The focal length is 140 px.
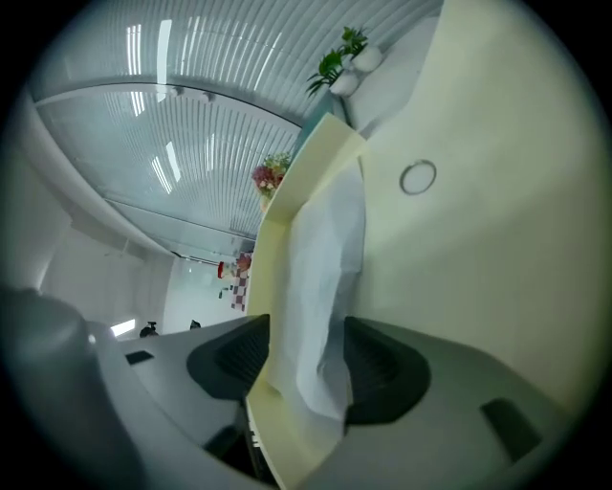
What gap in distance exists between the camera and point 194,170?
531 millimetres

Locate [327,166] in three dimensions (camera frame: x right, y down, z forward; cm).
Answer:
(2.4, -9.0, 15.5)

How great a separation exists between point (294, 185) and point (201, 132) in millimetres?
515

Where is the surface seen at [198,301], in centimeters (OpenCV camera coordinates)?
(-251.9, 135.6, 276.8)

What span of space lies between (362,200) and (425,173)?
5.4 centimetres

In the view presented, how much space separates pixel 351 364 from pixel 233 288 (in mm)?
1436

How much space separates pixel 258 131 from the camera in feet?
1.276

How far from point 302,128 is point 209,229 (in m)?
1.167

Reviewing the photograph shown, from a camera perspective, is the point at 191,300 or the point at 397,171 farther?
the point at 191,300

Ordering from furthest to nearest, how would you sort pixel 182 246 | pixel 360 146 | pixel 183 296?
1. pixel 183 296
2. pixel 182 246
3. pixel 360 146

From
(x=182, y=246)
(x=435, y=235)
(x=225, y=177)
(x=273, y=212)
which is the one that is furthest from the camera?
(x=182, y=246)

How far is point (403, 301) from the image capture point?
0.233 ft

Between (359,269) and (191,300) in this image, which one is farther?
(191,300)

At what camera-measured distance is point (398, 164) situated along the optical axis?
0.093 m

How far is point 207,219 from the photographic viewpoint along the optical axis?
98.0 centimetres

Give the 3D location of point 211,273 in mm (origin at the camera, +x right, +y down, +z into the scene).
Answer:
(-2294, 715, 3094)

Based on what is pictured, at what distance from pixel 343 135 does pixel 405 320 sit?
0.547ft

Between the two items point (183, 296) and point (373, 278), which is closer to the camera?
point (373, 278)

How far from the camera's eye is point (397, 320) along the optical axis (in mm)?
70

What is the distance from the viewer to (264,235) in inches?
8.48

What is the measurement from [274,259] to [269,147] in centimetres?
44.3

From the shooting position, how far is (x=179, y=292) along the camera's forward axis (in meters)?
2.647

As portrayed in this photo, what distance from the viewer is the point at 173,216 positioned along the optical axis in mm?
949
